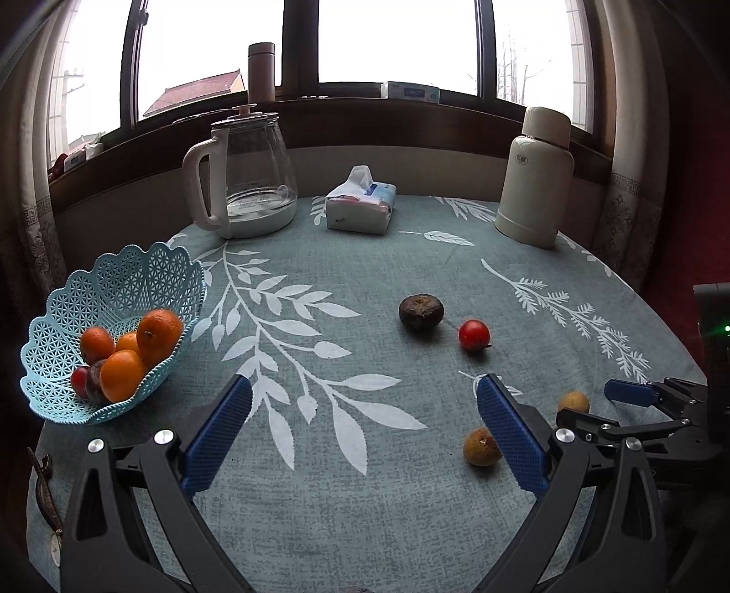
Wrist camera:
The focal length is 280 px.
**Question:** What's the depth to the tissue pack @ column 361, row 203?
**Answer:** Its depth is about 15.2 in.

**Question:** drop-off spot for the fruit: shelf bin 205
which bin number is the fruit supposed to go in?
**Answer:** bin 205

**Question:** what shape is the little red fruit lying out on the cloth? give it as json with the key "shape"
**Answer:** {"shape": "round"}

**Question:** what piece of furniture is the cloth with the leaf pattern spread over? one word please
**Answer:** table

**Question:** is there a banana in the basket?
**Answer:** no, there isn't

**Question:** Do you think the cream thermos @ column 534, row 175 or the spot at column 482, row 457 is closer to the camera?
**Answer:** The spot at column 482, row 457 is nearer.

